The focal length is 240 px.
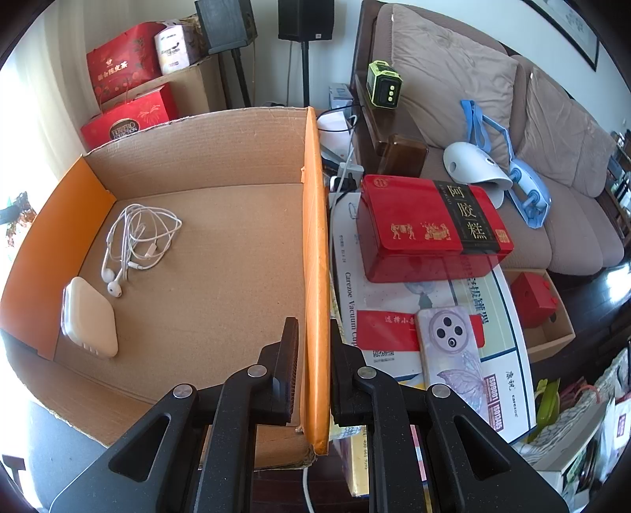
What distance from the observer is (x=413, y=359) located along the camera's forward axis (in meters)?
0.233

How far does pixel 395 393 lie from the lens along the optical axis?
0.065 metres

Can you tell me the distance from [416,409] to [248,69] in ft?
3.462

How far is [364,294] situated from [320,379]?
21.7 cm

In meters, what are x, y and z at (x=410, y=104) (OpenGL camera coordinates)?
(0.304, 0.477, -0.575)

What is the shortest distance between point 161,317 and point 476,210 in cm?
37.5

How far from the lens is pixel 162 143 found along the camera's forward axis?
200mm

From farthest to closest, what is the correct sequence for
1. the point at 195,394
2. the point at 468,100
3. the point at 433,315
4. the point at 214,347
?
1. the point at 468,100
2. the point at 433,315
3. the point at 214,347
4. the point at 195,394

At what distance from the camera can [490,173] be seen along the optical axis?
44.3 cm

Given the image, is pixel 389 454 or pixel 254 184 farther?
pixel 254 184

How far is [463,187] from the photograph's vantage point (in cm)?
28.3

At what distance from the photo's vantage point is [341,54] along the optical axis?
2.319 ft

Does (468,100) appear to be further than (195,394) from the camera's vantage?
Yes

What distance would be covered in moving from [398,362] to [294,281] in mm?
146

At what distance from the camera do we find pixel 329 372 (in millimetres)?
72

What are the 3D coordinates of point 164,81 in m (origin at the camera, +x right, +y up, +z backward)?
(-0.415, 0.514, -0.453)

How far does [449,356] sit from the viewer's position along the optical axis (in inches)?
8.71
